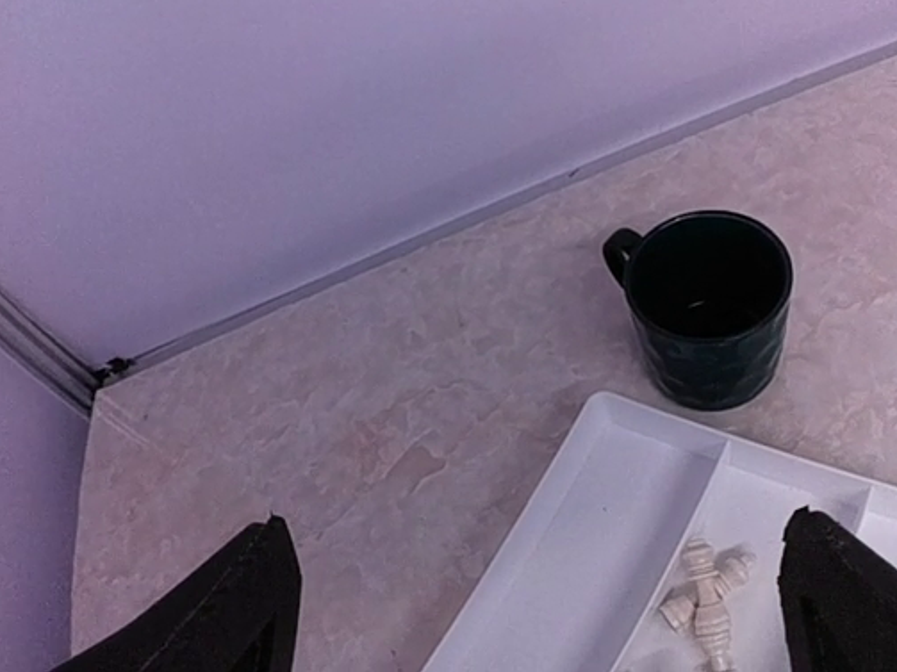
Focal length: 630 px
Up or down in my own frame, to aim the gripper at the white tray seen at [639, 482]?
For pointing at the white tray seen at [639, 482], the required vertical shift in the gripper's frame is down.
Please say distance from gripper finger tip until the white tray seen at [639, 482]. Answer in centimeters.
I estimate 26.1 centimeters.
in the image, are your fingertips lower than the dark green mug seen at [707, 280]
Yep.
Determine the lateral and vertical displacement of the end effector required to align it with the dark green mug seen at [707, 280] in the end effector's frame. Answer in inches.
The gripper should go 4.2 inches right and 3.7 inches down.
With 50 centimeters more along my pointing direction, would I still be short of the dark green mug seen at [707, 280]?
Nope.
